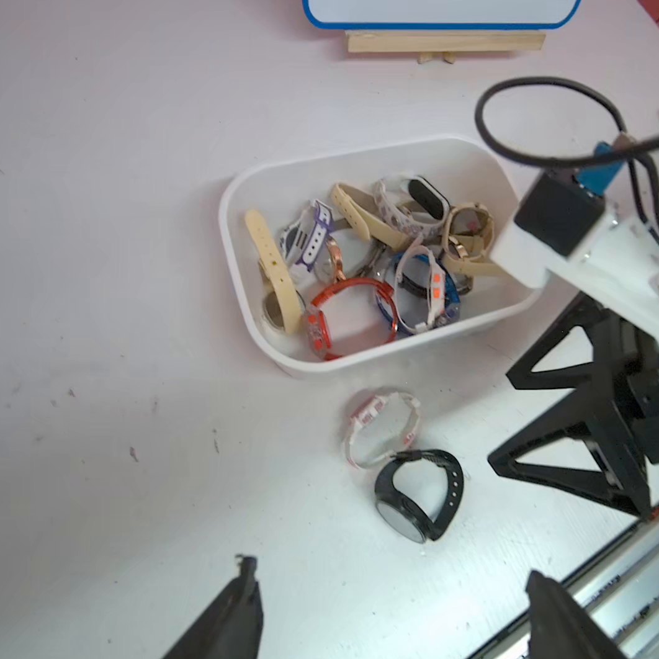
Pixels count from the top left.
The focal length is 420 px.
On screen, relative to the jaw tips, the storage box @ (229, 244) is higher.
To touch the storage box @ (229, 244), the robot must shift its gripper 4.5 inches left, 1.1 inches up and 9.4 inches forward.
